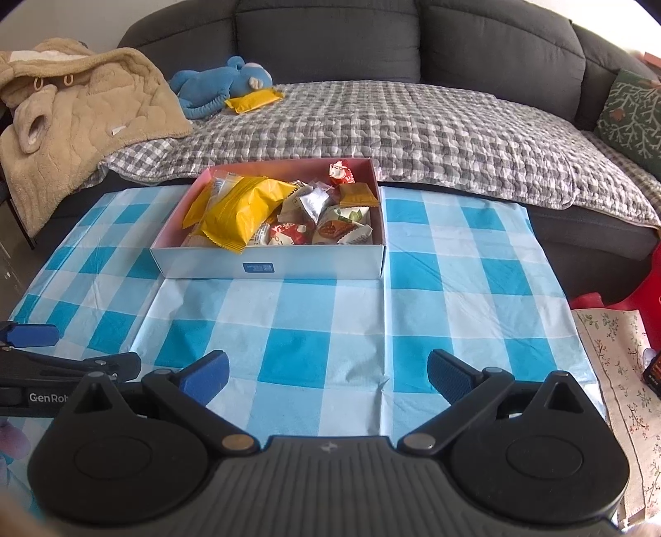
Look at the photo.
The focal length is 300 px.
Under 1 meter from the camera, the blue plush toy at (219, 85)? Yes
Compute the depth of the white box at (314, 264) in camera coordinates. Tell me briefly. 0.302 meters, roughly.
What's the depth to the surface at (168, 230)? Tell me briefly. I'd say 0.330 meters.
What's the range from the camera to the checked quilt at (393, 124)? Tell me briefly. The camera is 0.447 meters from the checked quilt at (393, 124).
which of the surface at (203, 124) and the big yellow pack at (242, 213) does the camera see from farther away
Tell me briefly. I'd go with the surface at (203, 124).
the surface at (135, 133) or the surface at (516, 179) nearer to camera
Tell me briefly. That would be the surface at (516, 179).
